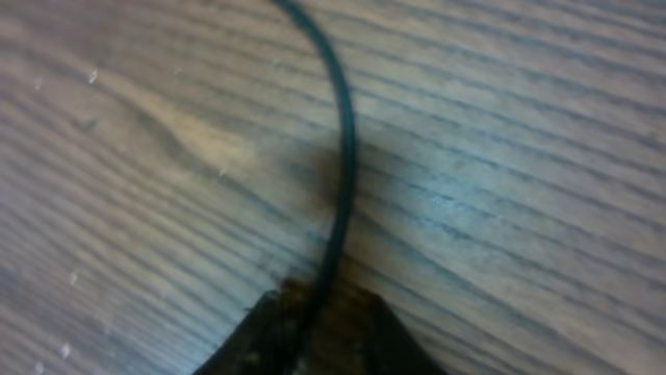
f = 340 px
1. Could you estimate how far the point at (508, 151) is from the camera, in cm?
It's about 9.9cm away.
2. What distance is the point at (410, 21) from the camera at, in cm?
About 10.4cm from the camera.
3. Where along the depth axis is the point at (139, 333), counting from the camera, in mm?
104mm.
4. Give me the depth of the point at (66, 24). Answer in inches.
It's about 4.5in away.
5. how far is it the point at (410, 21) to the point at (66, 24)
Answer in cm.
About 11.5cm.
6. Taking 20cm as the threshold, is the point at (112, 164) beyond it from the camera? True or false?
False.
